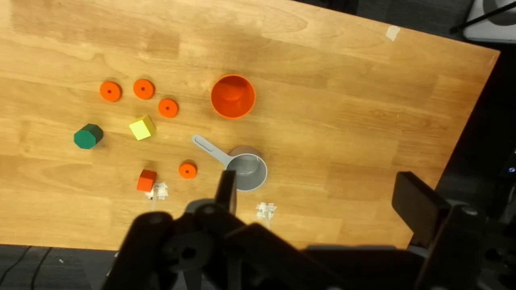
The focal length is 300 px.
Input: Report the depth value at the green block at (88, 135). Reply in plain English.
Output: The green block at (88, 135) sits 0.541 m from the camera.
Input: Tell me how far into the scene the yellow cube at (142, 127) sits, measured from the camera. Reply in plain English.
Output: The yellow cube at (142, 127) has a depth from the camera of 0.557 m.
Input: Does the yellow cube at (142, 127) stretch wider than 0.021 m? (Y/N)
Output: Y
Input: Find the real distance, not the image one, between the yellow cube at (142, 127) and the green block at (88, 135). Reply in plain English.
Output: The vector from the yellow cube at (142, 127) to the green block at (88, 135) has a length of 0.094 m.
